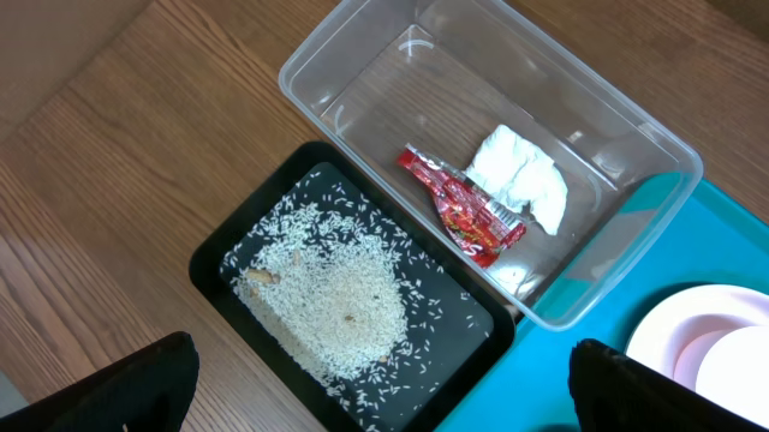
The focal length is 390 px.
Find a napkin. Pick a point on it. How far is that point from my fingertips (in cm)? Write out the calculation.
Where the fingertips would meet: at (382, 355), depth ~ 9.5 cm
Napkin: at (519, 180), depth ~ 36.8 cm
Ahead = object depth - fingertip depth = 36.8 - 9.5 = 27.3 cm
Right of the fingertips ~ 12.7 cm
Down from the fingertips ~ -6.9 cm
Distance = sqrt(ahead**2 + right**2 + down**2) = sqrt(27.3**2 + 12.7**2 + (-6.9)**2) = 30.9 cm
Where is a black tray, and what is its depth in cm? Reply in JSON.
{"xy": [230, 245], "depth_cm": 41.0}
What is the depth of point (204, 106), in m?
0.444
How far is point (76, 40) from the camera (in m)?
0.442
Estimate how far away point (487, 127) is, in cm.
41.8
